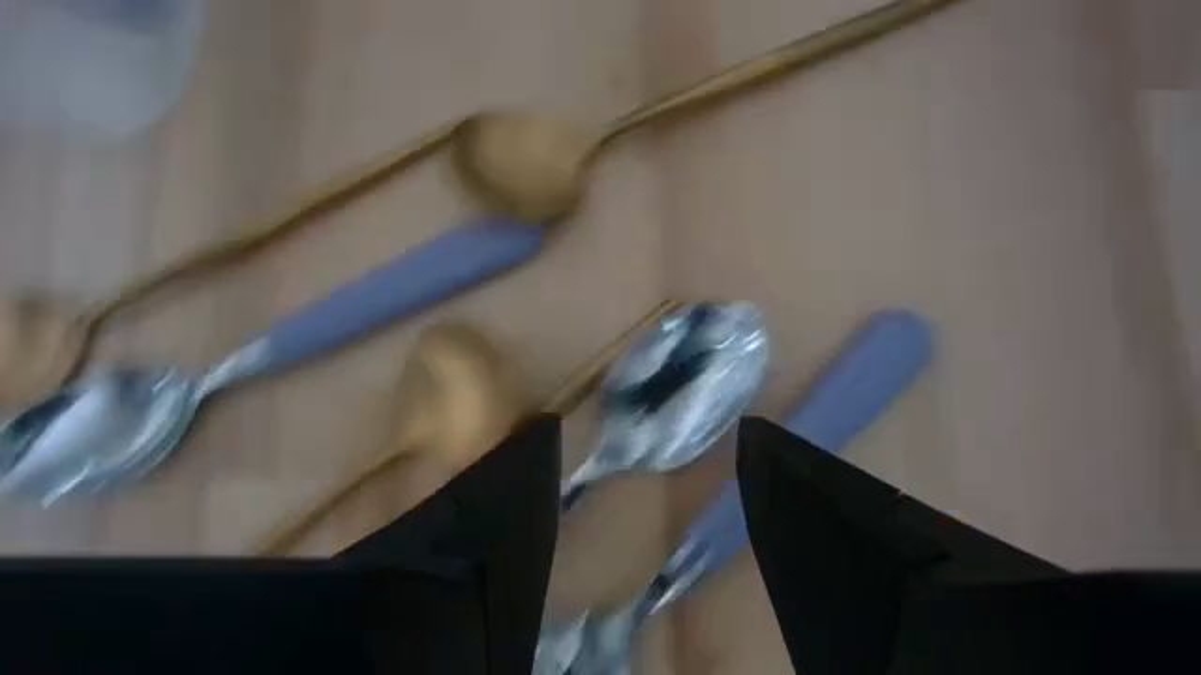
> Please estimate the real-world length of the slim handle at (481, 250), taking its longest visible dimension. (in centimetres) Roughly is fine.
8 cm
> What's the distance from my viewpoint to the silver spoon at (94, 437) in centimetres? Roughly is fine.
17 cm
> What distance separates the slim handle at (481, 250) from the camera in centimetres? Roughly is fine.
18 cm
